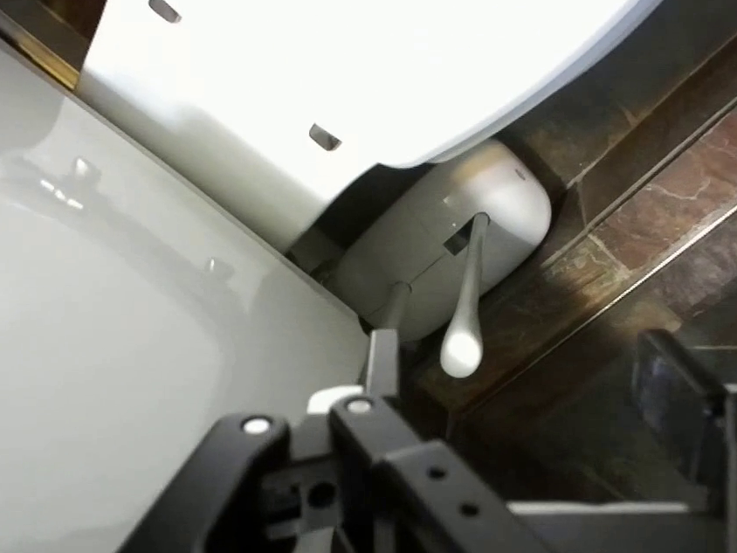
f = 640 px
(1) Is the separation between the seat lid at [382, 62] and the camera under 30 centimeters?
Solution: No
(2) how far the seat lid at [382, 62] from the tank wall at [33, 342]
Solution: 25.1 centimeters
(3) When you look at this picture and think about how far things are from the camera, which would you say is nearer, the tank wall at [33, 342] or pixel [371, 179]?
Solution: The tank wall at [33, 342]
